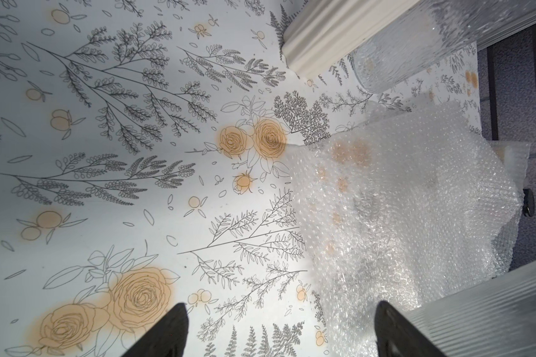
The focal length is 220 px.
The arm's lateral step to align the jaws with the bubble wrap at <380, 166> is 15 cm to the right.
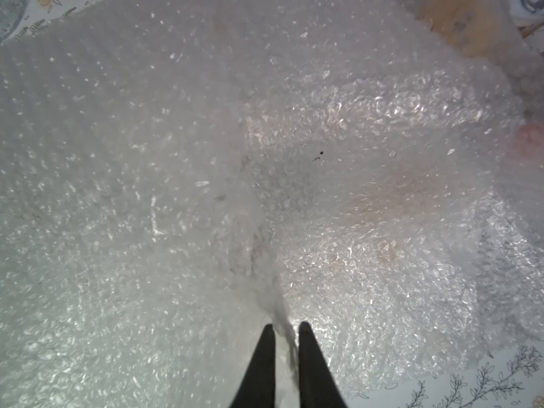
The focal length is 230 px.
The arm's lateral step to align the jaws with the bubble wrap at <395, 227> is 9 cm to the right.
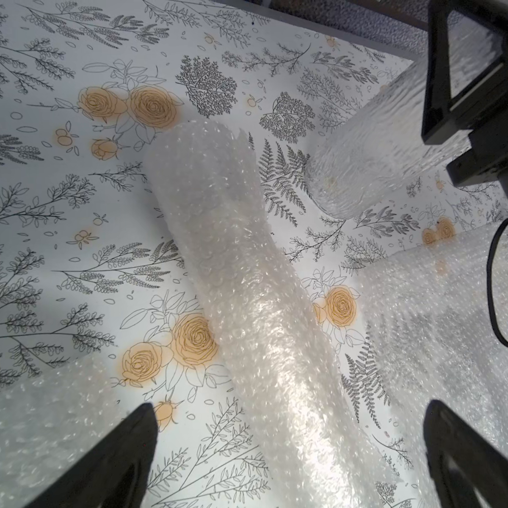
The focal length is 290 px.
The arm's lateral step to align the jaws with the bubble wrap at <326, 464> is 3 cm to the right.
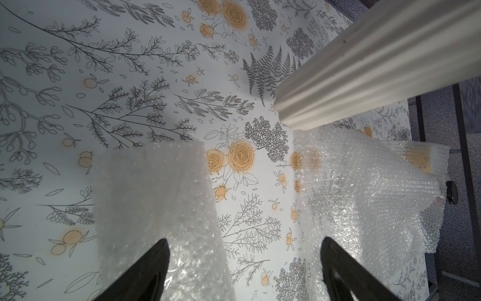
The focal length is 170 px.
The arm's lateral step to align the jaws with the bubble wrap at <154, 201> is 6 cm to the left.
